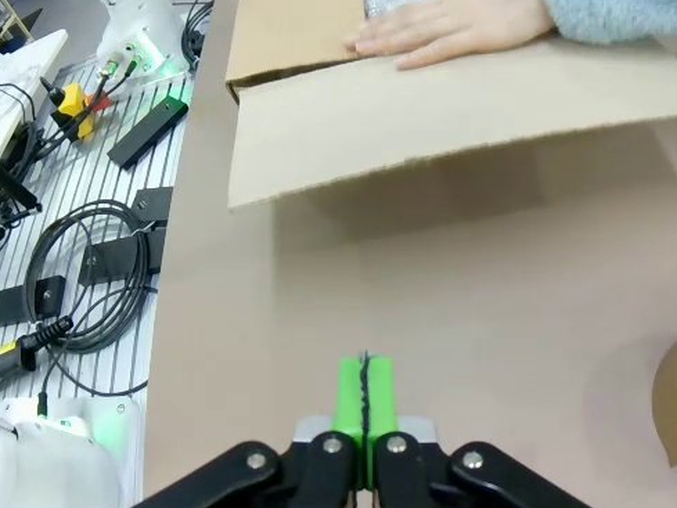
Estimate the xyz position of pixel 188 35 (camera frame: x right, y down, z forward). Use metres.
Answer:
(-0.282, -0.412, 0.841)

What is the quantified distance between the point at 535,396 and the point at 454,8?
0.941 feet

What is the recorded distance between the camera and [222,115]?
52.3cm

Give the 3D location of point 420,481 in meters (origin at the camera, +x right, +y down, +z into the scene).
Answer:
(0.016, 0.046, 0.091)

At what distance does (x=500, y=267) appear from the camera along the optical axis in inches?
14.07

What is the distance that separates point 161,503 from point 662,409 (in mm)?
306

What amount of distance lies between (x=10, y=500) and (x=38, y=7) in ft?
14.907

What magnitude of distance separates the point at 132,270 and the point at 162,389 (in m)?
0.288

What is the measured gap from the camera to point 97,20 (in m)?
2.788

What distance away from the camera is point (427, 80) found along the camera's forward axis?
1.080 ft

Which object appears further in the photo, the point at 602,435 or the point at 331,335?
the point at 331,335

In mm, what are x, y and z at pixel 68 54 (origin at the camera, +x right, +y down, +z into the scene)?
(-1714, -1261, 2634)

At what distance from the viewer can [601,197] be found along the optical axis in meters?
0.365

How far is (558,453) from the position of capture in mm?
280

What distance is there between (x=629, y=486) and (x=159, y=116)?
80.4cm

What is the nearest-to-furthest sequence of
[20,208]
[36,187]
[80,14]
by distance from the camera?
[20,208]
[36,187]
[80,14]

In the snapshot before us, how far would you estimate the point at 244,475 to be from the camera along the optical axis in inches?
3.61

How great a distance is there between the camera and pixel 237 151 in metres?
0.334

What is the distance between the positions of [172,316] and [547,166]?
34.5 centimetres

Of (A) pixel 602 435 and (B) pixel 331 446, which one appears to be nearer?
(B) pixel 331 446

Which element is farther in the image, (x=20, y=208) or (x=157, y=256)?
(x=20, y=208)

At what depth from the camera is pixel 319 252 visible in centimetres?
40.1

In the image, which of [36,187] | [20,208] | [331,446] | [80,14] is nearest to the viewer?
[331,446]
